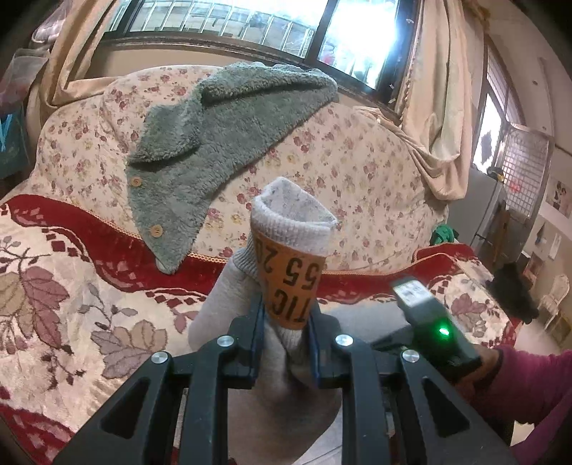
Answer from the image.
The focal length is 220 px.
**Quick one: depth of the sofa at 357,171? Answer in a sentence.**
The sofa at 357,171 is at a depth of 64.3 cm.

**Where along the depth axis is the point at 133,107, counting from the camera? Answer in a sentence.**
In camera coordinates, the point at 133,107 has a depth of 37.5 cm.

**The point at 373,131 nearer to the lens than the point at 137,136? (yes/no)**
No

